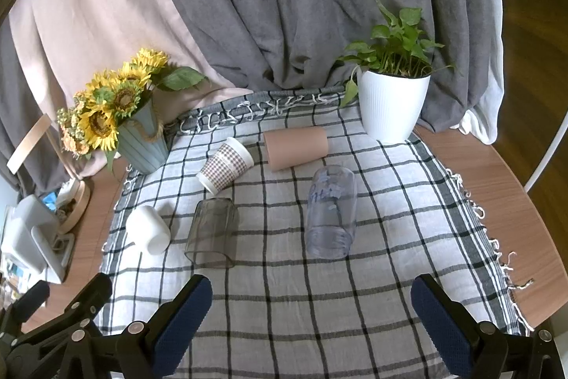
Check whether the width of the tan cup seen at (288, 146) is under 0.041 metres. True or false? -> False.
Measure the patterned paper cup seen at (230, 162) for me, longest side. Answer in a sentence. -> The longest visible dimension of the patterned paper cup seen at (230, 162) is 0.097 metres.
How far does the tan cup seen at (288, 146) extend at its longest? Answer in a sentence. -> The longest visible dimension of the tan cup seen at (288, 146) is 0.107 metres.
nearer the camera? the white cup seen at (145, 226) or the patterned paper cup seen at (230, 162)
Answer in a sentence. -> Of the white cup seen at (145, 226) and the patterned paper cup seen at (230, 162), the camera is closer to the white cup.
